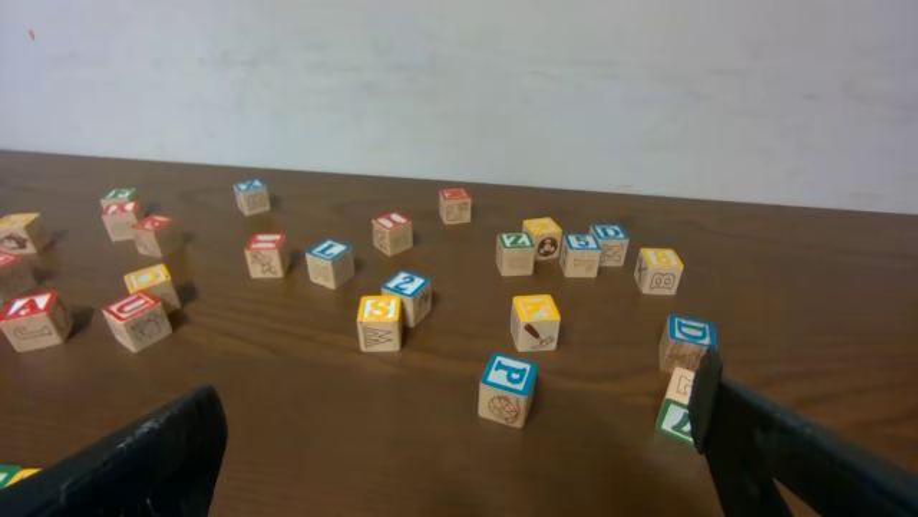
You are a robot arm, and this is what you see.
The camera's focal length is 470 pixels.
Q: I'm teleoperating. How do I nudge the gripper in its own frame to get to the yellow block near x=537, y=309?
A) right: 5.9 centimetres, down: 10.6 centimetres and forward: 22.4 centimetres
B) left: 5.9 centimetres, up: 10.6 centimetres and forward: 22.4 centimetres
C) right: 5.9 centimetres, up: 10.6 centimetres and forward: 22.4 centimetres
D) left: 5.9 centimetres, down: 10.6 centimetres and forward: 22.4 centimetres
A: A
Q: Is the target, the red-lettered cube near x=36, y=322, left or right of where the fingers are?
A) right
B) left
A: B
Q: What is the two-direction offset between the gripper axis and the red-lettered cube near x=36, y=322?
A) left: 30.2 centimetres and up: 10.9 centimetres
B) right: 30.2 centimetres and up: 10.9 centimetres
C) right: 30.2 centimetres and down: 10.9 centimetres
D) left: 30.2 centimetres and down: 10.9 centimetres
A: D
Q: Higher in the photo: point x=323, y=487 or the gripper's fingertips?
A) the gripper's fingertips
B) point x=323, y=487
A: A
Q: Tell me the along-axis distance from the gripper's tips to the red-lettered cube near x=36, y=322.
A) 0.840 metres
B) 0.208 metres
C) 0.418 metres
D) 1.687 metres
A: B
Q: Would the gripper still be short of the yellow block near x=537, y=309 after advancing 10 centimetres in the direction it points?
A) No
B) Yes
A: B
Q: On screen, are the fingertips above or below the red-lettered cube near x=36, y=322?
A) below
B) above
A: A
